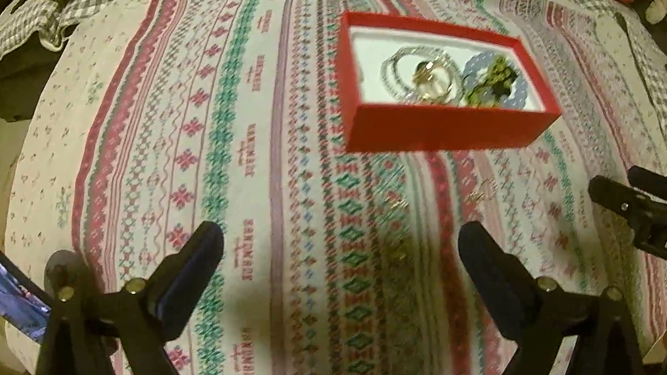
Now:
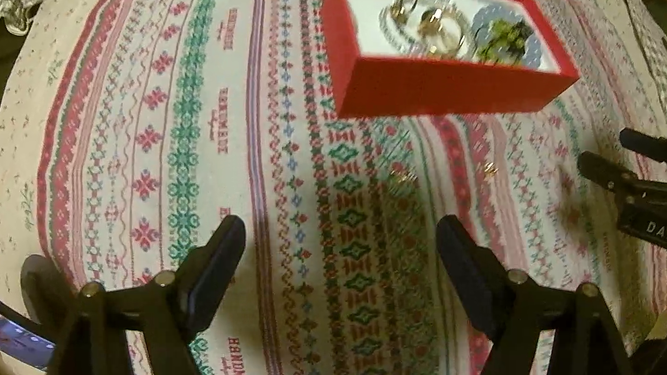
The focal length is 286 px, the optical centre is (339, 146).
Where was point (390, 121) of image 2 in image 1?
[389, 156]
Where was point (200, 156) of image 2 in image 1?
[230, 177]
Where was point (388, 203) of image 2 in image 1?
[382, 224]
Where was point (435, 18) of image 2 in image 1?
[426, 69]
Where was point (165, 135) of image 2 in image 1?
[201, 158]
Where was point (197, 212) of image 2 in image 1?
[225, 221]
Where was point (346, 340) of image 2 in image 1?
[341, 335]
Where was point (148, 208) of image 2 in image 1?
[182, 216]
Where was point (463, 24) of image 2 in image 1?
[453, 72]
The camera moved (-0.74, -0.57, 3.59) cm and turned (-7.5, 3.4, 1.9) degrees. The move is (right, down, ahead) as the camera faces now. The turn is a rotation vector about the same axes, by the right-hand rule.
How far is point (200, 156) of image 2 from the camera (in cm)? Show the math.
Same point in image 1: (230, 177)
Lens distortion: too large to triangulate
Depth ≈ 14.8 cm
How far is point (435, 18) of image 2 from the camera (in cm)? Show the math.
Same point in image 1: (426, 69)
Lens distortion: too large to triangulate
Depth ≈ 15.5 cm
